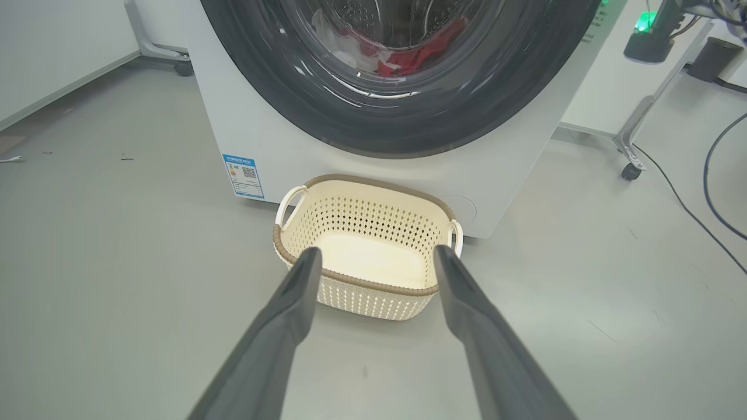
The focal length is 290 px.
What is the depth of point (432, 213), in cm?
54.7
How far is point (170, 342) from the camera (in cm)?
44.6
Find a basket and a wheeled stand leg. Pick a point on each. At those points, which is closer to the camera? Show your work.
Basket: pixel (374, 223), depth ≈ 60.8 cm
Wheeled stand leg: pixel (154, 51), depth ≈ 102.8 cm
Comparison: 60.8 < 102.8
Closer: basket
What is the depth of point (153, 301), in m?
0.485
